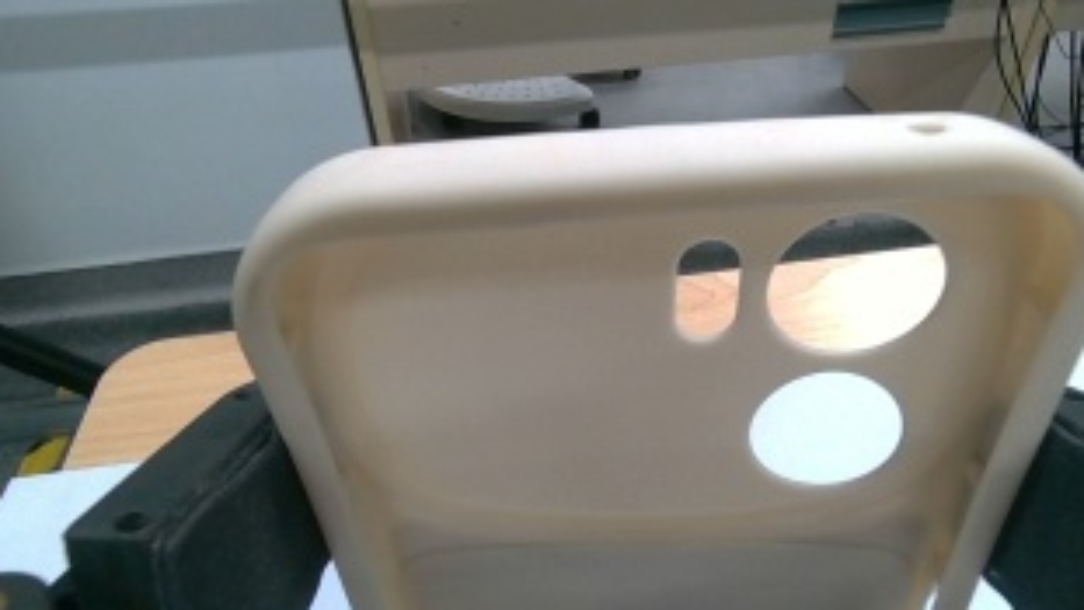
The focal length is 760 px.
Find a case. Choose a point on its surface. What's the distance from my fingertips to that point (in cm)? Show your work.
Where the fingertips would meet: at (634, 412), depth ≈ 11.4 cm
Case: at (663, 521), depth ≈ 8.7 cm
Ahead = object depth − fingertip depth = 8.7 − 11.4 = -2.7 cm
Right of the fingertips ≈ 0.1 cm
Down from the fingertips ≈ 1.1 cm
Distance = √(ahead² + right² + down²) = √((-2.7)² + 0.1² + 1.1²) = 2.9 cm
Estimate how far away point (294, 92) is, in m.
1.191
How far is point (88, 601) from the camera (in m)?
0.063
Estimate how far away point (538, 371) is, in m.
0.076
